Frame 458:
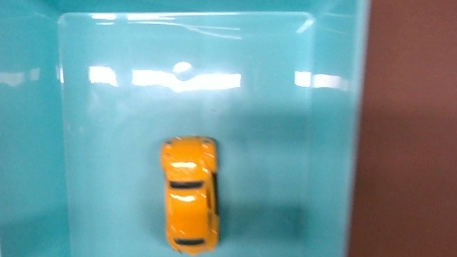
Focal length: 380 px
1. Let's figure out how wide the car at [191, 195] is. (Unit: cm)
The real width of the car at [191, 195] is roughly 4.4 cm.
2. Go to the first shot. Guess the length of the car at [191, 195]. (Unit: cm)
Judging from the image, the car at [191, 195] is about 10.2 cm long.
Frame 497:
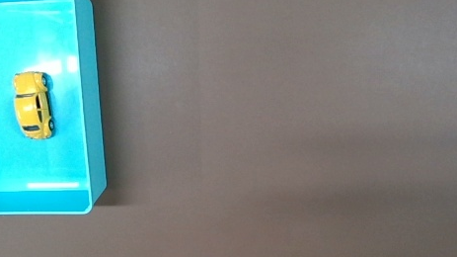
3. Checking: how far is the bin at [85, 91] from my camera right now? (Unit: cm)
The distance from the camera to the bin at [85, 91] is 53.7 cm.
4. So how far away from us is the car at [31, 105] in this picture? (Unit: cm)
The car at [31, 105] sits 58.2 cm from the camera.
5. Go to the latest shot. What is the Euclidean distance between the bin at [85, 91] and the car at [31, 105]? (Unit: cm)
The real-world distance between the bin at [85, 91] and the car at [31, 105] is approximately 10.7 cm.
